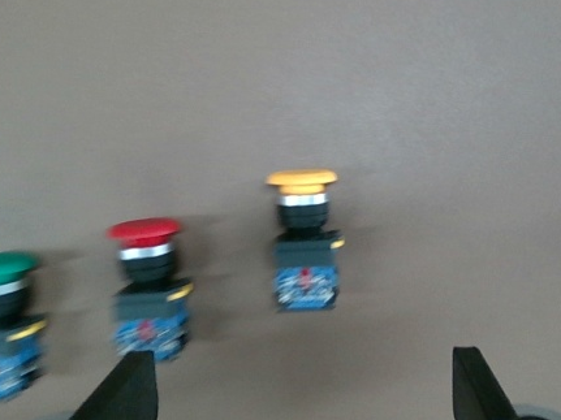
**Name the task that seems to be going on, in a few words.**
Reaching for push buttons

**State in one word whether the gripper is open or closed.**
Open

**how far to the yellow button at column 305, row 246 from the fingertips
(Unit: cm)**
12.6

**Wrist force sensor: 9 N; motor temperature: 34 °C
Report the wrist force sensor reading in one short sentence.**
The wrist force sensor reads 9 N.

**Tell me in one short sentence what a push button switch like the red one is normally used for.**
It is pressed to control a machine or an electrical circuit.

